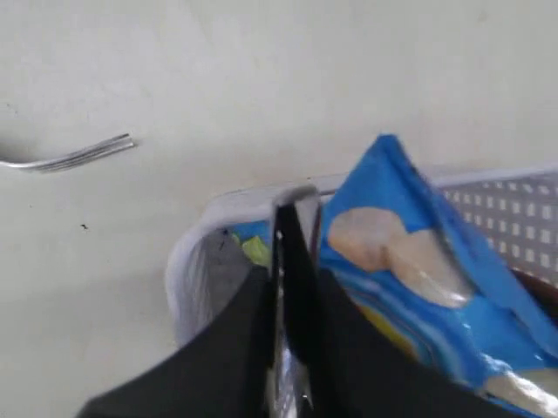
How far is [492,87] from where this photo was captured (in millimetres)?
232

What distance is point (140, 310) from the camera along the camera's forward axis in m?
0.22

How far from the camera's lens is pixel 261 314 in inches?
3.53

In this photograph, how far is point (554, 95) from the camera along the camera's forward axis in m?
0.24

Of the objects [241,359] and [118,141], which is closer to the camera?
[241,359]

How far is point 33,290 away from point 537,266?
0.729 feet

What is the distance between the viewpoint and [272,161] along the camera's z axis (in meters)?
0.22

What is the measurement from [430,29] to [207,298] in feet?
0.58

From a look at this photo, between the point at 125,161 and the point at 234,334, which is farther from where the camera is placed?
the point at 125,161

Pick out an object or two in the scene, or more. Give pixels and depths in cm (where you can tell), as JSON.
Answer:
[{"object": "blue chips bag", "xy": [410, 252], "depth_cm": 12.0}, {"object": "thin steel knife", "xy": [295, 204]}]

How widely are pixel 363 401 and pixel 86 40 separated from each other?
18.6 centimetres

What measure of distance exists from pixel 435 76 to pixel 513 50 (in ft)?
0.15

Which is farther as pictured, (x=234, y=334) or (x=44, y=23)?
(x=44, y=23)

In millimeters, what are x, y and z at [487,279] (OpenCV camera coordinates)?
(59, 25, 122)

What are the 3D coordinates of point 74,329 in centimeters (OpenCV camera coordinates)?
(-10.0, 6.8, 21.3)

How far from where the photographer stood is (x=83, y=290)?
0.21m

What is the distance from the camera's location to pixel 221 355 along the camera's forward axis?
72 millimetres

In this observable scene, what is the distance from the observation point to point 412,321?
0.13m
